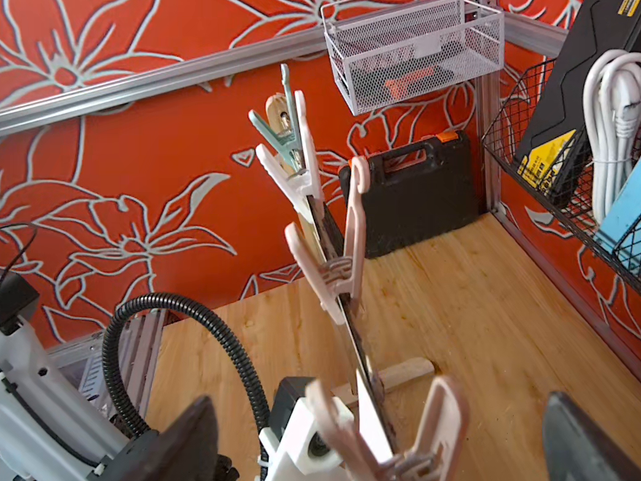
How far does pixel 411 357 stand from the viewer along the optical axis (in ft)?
2.237

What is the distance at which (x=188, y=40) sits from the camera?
651 mm

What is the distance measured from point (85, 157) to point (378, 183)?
498mm

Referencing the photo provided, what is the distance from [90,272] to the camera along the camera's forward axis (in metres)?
0.865

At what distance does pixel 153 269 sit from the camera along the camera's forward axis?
2.894 ft

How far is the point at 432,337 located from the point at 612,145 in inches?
16.83

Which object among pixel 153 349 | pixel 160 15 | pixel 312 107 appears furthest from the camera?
pixel 153 349

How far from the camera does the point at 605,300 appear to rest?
61.6 cm

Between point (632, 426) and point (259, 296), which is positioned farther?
point (259, 296)

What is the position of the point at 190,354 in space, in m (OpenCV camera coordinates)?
(-0.225, 0.184, 0.823)

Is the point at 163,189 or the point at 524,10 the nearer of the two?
the point at 524,10

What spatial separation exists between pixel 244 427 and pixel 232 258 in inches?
12.63

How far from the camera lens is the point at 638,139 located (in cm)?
39.7

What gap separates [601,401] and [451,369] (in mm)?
207

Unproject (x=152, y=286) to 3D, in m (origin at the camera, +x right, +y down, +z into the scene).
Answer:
(-0.325, 0.078, 0.903)

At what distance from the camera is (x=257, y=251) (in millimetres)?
897

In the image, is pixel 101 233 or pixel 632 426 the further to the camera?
pixel 101 233

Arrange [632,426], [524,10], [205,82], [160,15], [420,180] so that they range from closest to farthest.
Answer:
[632,426] → [524,10] → [160,15] → [205,82] → [420,180]

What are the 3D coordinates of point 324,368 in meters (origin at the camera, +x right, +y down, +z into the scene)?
(0.013, 0.190, 0.714)

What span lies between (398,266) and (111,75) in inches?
23.02

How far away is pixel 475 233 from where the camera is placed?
0.841 m

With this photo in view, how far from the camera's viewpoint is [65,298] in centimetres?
88.8

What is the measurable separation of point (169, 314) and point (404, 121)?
2.004 feet
